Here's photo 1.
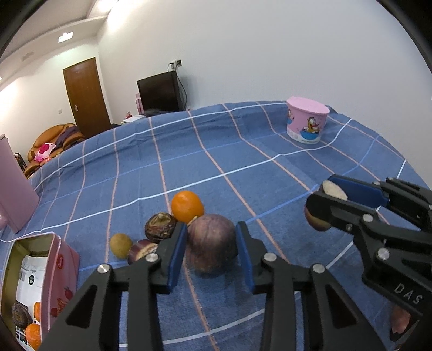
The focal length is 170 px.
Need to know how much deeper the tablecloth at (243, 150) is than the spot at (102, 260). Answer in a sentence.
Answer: Subtracting the depth of the spot at (102, 260) from that of the tablecloth at (243, 150) gives 6.1 inches.
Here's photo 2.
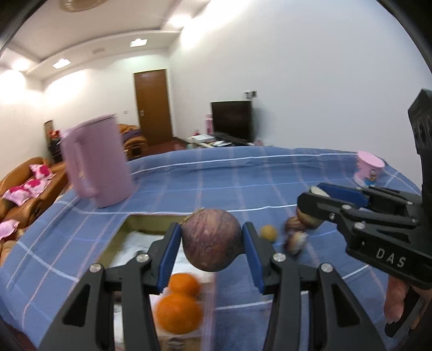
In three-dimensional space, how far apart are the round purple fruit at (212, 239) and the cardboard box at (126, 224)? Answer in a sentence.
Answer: The straight-line distance between the round purple fruit at (212, 239) and the cardboard box at (126, 224) is 7.6 inches.
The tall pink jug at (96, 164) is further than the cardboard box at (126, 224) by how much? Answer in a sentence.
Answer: Taking the cardboard box at (126, 224) as the reference, the tall pink jug at (96, 164) is farther away by 2.8 inches.
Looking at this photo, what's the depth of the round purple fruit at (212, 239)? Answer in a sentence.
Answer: From the lens, the round purple fruit at (212, 239) is about 4.1 inches away.
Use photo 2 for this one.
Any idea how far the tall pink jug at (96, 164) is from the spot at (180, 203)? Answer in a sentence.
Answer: Taking depth into account, the tall pink jug at (96, 164) and the spot at (180, 203) are 8.5 inches apart.
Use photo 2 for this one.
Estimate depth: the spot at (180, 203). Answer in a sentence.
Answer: The spot at (180, 203) lies at roughly 13.6 inches from the camera.
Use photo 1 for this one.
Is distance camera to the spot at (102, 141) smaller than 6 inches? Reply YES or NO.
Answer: NO
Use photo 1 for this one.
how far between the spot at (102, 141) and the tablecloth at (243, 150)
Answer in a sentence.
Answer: The segment joining the spot at (102, 141) and the tablecloth at (243, 150) has a length of 12.1 inches.
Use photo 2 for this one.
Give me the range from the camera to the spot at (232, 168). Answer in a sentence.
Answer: Along the camera's viewing axis, the spot at (232, 168) is 16.9 inches out.
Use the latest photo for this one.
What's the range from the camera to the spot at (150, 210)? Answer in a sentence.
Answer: The camera depth at the spot at (150, 210) is 12.8 inches.
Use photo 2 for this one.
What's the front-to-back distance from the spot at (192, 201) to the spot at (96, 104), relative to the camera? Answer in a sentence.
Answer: Taking the spot at (192, 201) as the reference, the spot at (96, 104) is farther away by 102.6 inches.
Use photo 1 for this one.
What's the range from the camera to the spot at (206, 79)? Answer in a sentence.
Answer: The camera is separated from the spot at (206, 79) by 48.2 inches.
